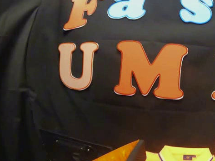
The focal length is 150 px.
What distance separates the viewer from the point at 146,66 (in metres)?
0.74

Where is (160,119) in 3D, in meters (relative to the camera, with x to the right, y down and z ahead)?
(0.273, 0.245, 0.730)

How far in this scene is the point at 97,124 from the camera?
892mm

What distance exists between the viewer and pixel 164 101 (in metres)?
0.72

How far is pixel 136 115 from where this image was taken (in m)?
0.78

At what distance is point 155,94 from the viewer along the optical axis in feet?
2.38

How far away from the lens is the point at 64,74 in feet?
3.18

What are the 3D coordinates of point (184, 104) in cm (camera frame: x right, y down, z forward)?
(39.1, 14.6, 67.1)

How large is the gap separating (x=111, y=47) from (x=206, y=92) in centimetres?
59.6

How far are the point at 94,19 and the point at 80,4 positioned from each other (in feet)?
0.76

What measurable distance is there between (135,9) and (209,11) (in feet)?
1.46

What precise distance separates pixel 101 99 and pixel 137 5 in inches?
26.21

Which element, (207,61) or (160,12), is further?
(160,12)

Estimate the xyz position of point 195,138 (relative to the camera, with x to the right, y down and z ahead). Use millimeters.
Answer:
(452, 388, 655)

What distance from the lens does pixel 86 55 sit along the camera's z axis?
88.6 centimetres

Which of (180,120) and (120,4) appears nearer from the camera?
(180,120)

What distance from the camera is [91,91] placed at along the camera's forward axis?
2.907 feet

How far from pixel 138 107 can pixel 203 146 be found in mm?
470

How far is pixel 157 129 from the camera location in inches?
29.13

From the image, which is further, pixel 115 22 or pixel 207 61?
pixel 115 22

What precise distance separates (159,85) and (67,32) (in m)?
0.75
